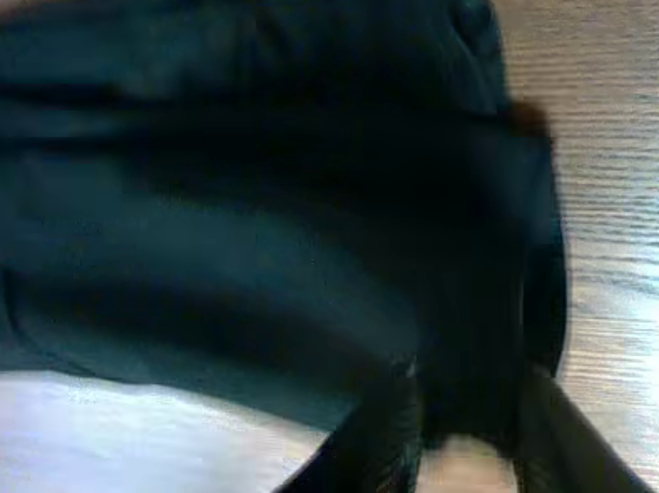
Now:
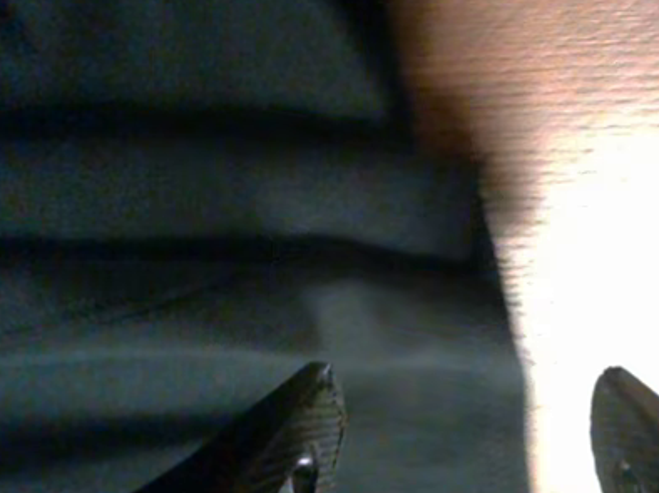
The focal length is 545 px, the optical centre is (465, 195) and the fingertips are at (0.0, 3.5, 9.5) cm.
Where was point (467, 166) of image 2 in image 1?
[546, 140]
